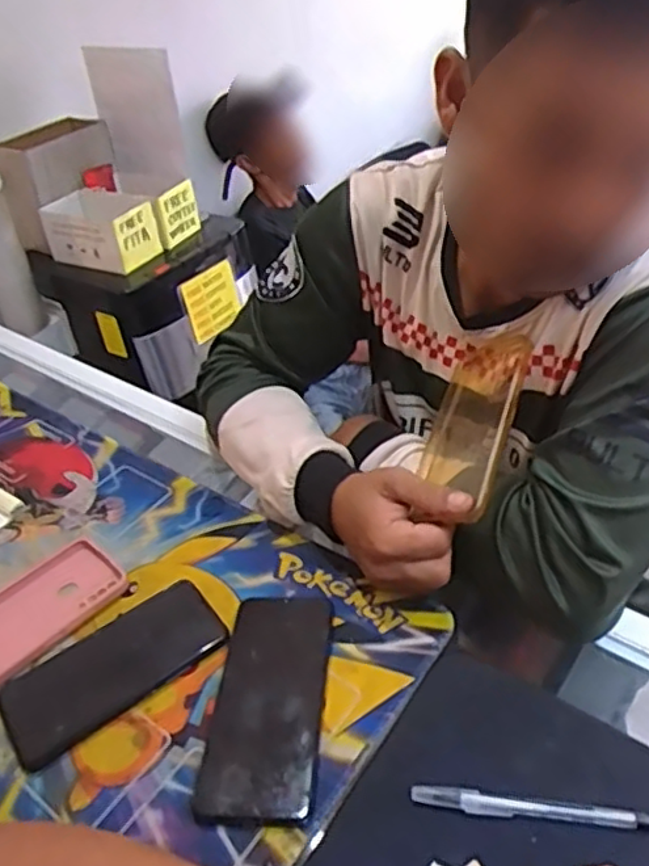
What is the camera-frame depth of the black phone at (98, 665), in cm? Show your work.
Edge pixels: (7, 737), (205, 600)
Actual span parallel to the image plane ≈ 18.0 cm
Apparent span = sqrt((205 - 7)^2 + (737 - 600)^2) = 241 px
Focal length ≈ 740 px
Distance = focal length * actual span / apparent span = 740 * 18.0 / 241 = 55.3 cm
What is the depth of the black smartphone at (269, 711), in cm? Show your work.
Edge pixels: (276, 599), (249, 825)
Actual span parallel to the image plane ≈ 16.1 cm
Apparent span = sqrt((276 - 249)^2 + (825 - 599)^2) = 228 px
Distance = focal length * actual span / apparent span = 740 * 16.1 / 228 = 52.3 cm
